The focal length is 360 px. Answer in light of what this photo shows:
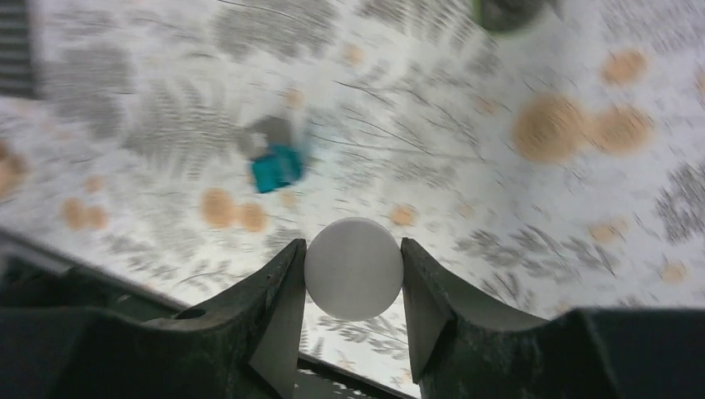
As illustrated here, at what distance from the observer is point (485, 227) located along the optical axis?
0.875ft

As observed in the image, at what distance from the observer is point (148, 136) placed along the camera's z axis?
366 mm

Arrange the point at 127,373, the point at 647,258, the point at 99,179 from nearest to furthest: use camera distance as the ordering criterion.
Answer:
1. the point at 127,373
2. the point at 647,258
3. the point at 99,179

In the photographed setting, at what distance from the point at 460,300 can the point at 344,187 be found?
22.2 centimetres

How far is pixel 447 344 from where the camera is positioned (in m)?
0.074

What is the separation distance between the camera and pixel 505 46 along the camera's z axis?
0.245 metres

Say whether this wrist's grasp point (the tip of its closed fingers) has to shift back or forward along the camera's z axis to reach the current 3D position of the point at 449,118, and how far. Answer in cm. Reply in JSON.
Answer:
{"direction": "forward", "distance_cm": 11.5}

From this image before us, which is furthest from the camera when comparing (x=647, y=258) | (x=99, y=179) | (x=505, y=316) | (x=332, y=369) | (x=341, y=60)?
(x=99, y=179)

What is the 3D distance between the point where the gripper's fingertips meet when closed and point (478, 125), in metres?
0.159

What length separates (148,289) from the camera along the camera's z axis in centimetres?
39.8

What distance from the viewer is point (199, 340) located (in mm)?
49

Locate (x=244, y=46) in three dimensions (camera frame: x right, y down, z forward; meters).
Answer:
(-0.097, -0.138, 0.313)

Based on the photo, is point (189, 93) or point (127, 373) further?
point (189, 93)

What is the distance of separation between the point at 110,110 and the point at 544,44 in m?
0.411

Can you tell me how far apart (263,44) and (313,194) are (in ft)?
0.446

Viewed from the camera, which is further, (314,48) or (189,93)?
(189,93)

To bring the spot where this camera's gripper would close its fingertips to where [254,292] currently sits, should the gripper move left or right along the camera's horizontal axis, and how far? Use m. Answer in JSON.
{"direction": "left", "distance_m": 0.024}

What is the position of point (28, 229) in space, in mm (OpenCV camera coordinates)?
(-421, 34, 457)

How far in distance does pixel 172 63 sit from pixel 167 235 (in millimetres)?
173

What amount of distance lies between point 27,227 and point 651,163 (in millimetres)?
654

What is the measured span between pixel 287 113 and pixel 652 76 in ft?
0.846

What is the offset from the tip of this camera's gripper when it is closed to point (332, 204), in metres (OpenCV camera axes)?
(-0.019, -0.017, 0.157)

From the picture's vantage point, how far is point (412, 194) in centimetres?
28.1

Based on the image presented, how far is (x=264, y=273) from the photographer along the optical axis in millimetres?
105

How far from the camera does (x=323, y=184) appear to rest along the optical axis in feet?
1.004

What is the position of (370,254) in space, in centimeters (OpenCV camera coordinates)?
(0.6, 2.0, 13.8)

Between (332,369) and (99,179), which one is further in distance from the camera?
(99,179)
